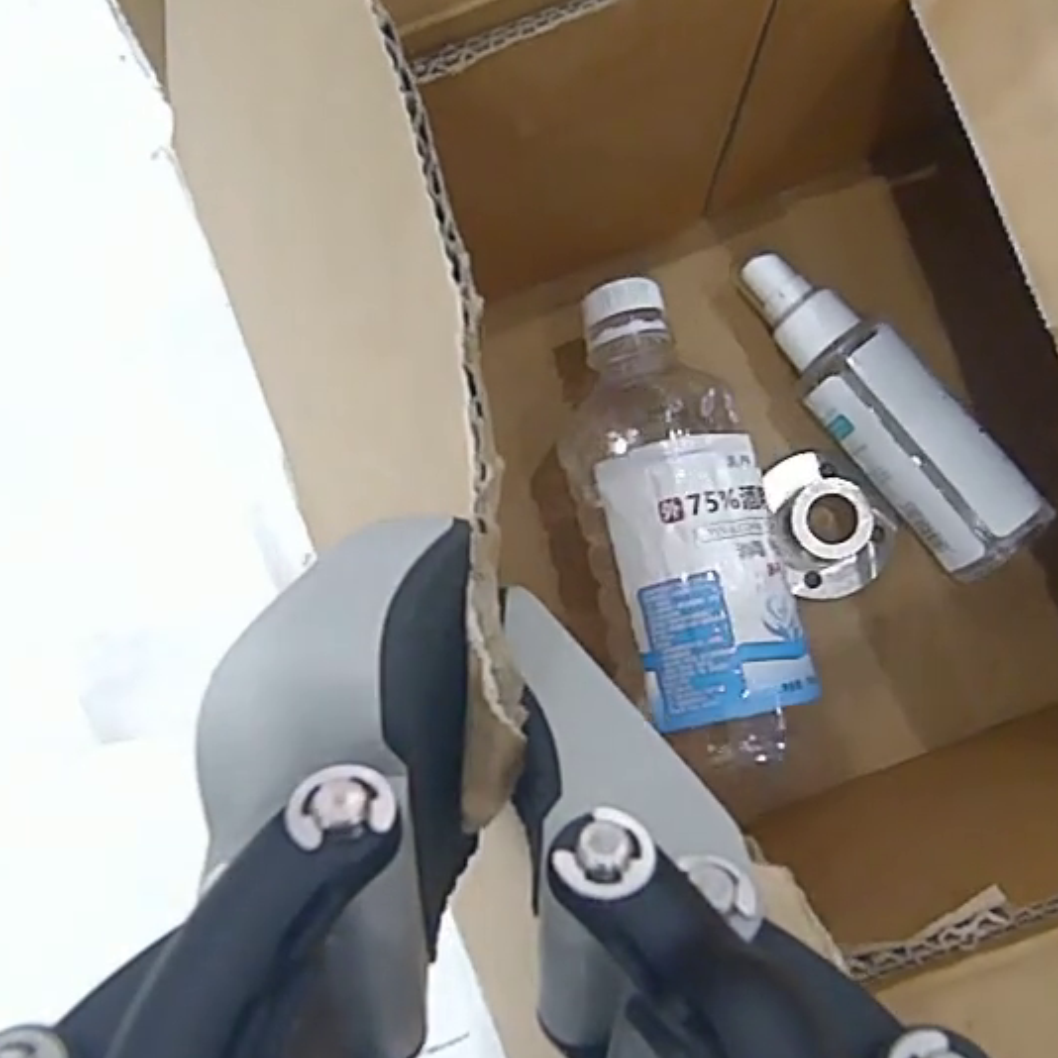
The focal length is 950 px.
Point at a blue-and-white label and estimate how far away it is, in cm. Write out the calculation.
Pixel: (706, 591)
Edge pixels: (666, 443), (738, 718)
Apparent size = √((738 - 666)² + (718 - 443)²) = 284 px
True size ≈ 9.3 cm
Distance = focal length × true size / apparent size = 950 × 9.3 / 284 = 31.1 cm
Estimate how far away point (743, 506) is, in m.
0.31
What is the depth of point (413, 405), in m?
0.13
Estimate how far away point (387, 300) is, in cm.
13.4
